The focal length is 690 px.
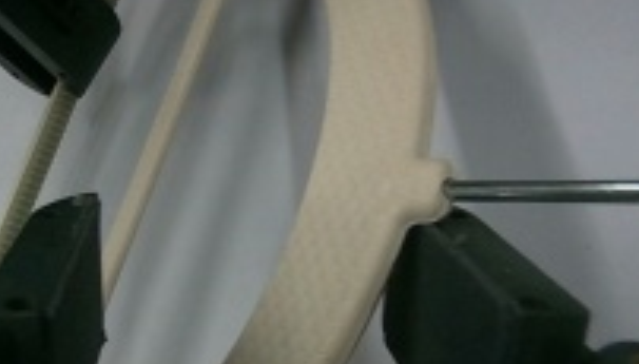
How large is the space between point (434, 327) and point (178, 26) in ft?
0.499

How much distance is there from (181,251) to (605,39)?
10.5cm

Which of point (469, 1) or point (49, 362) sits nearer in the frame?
point (49, 362)

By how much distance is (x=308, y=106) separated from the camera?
6.97 inches

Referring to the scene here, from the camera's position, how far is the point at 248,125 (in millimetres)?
181

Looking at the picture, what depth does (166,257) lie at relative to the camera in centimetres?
17.0

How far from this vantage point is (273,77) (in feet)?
0.612

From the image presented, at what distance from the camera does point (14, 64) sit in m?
0.179

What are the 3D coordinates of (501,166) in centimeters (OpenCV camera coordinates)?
(3.6, -0.3, 15.0)

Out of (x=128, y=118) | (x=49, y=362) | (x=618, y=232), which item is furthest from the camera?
(x=128, y=118)

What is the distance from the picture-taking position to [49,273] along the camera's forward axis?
76 mm

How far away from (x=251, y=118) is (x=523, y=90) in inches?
2.59

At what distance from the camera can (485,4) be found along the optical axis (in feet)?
0.567

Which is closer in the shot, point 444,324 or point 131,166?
point 444,324

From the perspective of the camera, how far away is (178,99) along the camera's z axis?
19.2 cm

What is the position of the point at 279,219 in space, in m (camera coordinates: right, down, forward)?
(-0.010, 0.009, 0.163)
